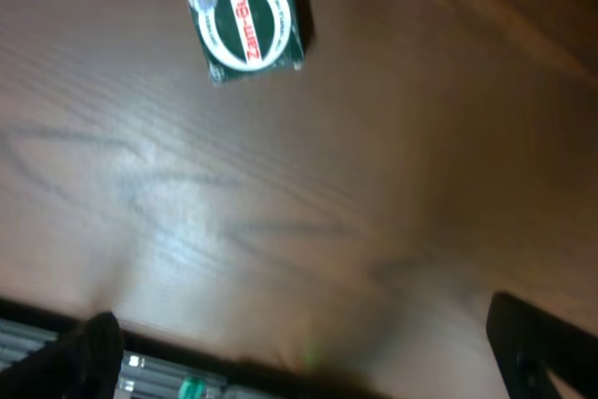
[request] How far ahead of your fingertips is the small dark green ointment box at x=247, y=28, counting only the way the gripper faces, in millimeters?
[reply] Approximately 170mm.
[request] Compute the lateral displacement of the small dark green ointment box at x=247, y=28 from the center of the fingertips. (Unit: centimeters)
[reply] From here, 2.9cm to the left.
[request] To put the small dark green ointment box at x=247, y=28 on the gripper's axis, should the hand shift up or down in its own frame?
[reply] The gripper should go up.
